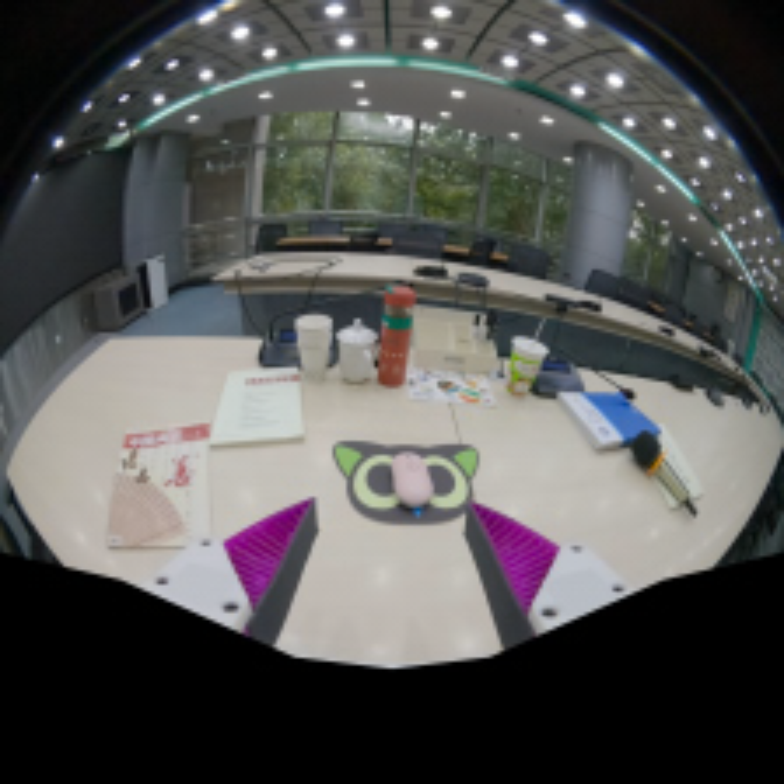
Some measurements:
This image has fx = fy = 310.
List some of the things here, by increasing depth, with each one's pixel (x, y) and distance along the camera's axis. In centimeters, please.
magazine with fan picture: [159, 488]; 37.0 cm
pink computer mouse: [411, 481]; 43.1 cm
red bottle: [400, 302]; 60.1 cm
white paper cup: [313, 334]; 61.5 cm
blue book: [607, 418]; 62.5 cm
white ceramic teapot: [358, 344]; 63.5 cm
green and white cup: [526, 358]; 64.3 cm
sticker sheet: [442, 386]; 72.1 cm
beige box: [442, 337]; 80.1 cm

